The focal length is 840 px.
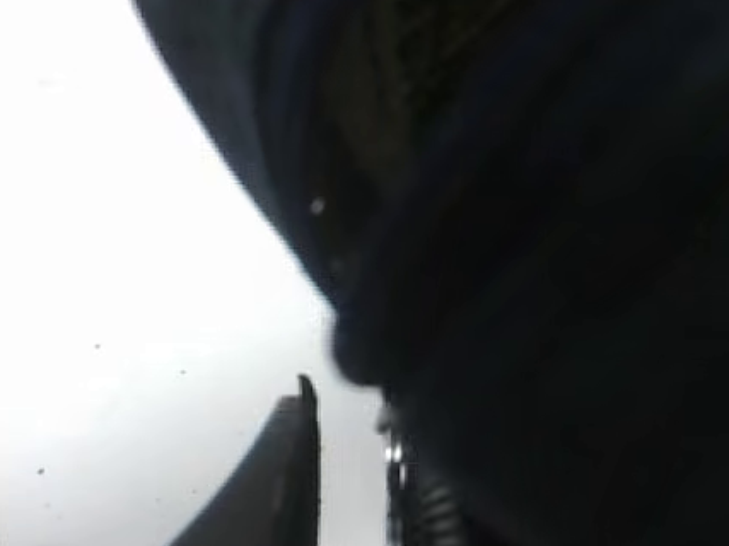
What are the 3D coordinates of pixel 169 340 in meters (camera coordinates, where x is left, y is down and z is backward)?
(0.046, 0.016, -0.198)

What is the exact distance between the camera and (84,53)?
247 mm

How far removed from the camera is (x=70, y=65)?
24.6 cm

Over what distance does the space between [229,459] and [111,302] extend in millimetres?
53

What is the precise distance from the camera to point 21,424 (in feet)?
0.647

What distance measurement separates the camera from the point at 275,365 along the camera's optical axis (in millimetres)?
189

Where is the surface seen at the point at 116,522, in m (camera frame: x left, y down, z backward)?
(0.053, 0.054, -0.182)

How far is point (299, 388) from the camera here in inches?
7.29

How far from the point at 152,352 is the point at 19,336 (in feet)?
0.121

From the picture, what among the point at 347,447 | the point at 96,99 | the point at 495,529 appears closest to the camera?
the point at 495,529

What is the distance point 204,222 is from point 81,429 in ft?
0.187

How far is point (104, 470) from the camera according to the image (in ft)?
0.616

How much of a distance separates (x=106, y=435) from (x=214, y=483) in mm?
29

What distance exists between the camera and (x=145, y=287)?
206mm

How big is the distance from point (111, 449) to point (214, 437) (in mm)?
24

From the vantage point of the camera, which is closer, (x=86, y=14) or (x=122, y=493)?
(x=122, y=493)

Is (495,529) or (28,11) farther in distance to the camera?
(28,11)

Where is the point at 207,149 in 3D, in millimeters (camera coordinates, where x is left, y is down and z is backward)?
(41, -33, -220)

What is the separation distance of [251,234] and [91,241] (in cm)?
4.4

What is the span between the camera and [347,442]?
0.584 ft

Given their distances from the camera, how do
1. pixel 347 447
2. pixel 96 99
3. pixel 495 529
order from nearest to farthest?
pixel 495 529 → pixel 347 447 → pixel 96 99

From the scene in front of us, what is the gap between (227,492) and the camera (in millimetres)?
89

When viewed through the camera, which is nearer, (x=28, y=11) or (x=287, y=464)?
(x=287, y=464)
